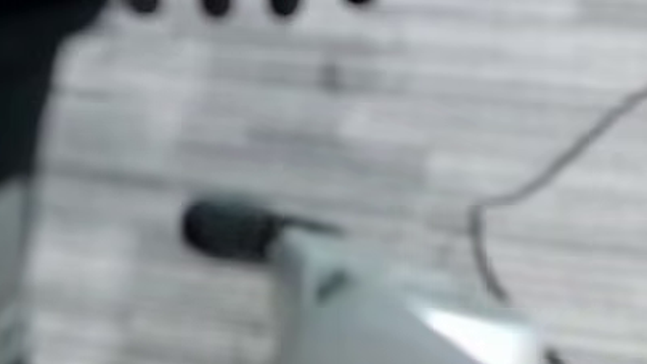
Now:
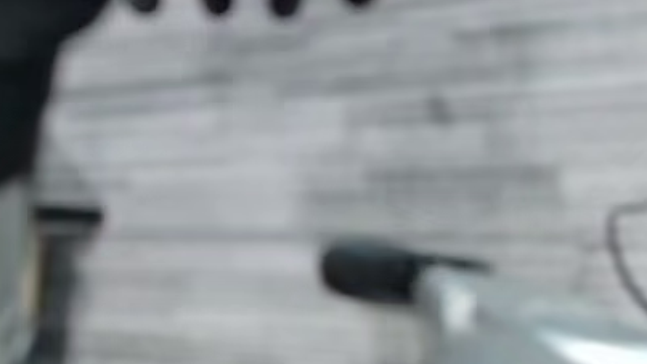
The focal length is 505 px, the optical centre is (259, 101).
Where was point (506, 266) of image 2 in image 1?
[361, 236]
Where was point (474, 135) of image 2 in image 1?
[358, 107]
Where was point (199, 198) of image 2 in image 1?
[69, 131]
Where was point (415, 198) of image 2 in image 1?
[290, 160]
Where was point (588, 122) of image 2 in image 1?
[463, 111]
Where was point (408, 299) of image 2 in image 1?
[263, 259]
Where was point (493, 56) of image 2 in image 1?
[391, 33]
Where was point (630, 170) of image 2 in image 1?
[491, 161]
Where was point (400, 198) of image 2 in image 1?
[276, 159]
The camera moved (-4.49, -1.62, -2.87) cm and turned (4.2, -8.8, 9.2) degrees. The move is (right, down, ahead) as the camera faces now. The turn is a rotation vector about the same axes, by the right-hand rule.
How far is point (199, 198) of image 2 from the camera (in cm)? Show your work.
Match in image 1: (69, 131)
Lens distortion: small
Corrected for the turn = (69, 131) rotated by (-4.2, 8.8, -9.2) degrees = (162, 189)
Shift in x = 162 - 199 = -37 px
Pixels from centre = 162 - 259 = -97 px
Depth = (focal length · move right - pixels from centre · move ahead) / shift = (505 · (-4.49) - (-97) · (-2.87)) / (-37) = (-2267.45 - 278.39) / (-37) = -2545.84 / (-37) = 68.8 cm
